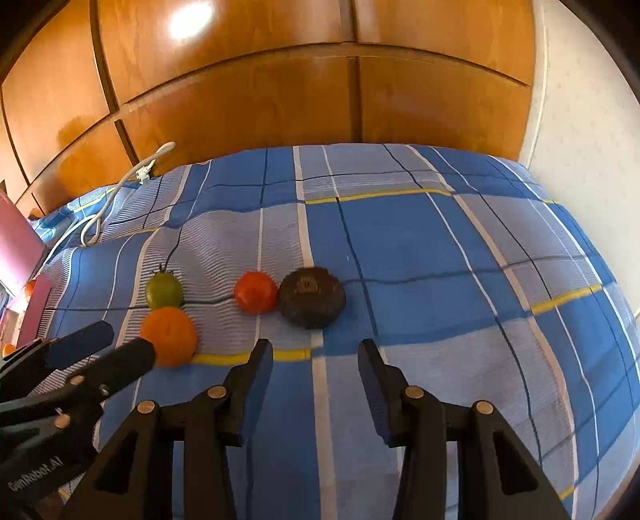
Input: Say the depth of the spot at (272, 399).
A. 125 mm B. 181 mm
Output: A
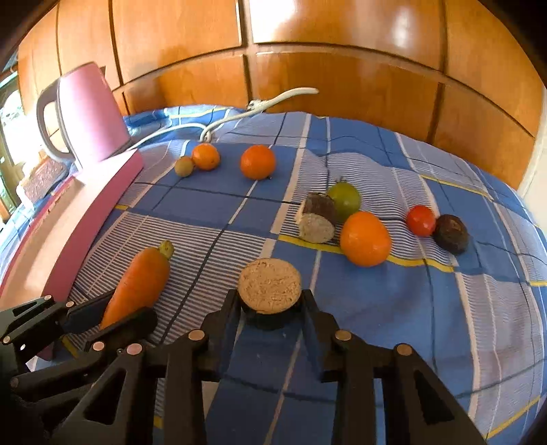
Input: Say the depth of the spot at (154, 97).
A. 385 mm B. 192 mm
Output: A
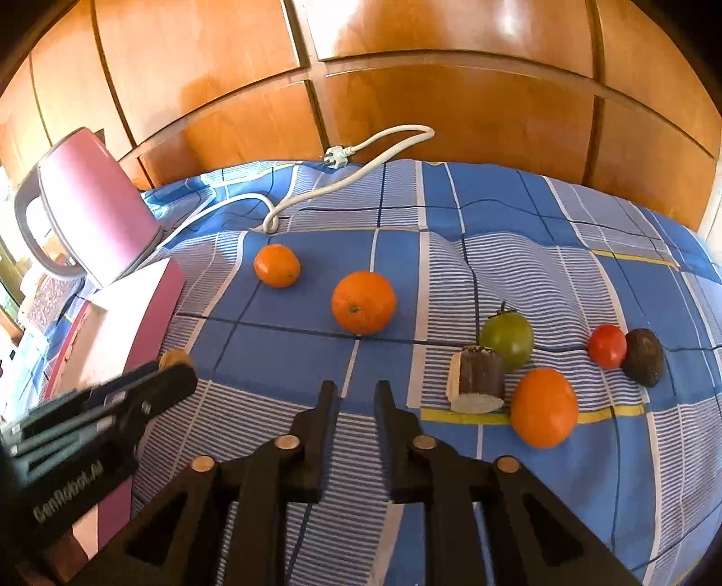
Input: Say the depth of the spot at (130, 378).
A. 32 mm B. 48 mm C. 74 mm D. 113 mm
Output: D
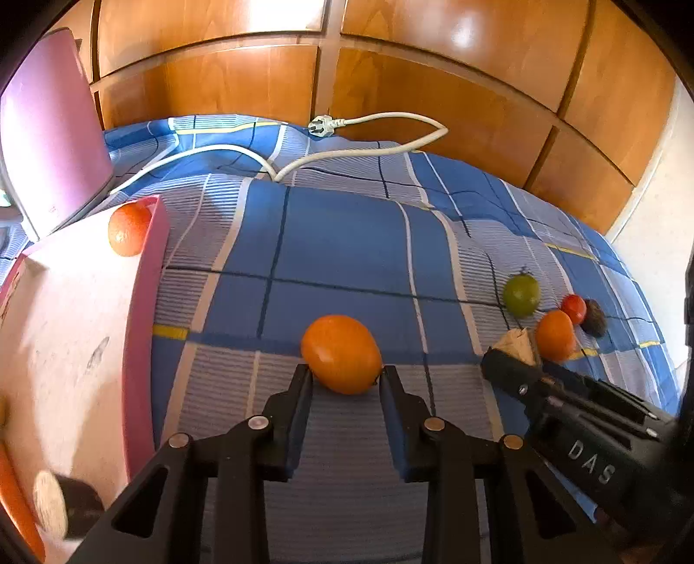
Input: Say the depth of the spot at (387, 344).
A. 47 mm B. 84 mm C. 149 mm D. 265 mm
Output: C
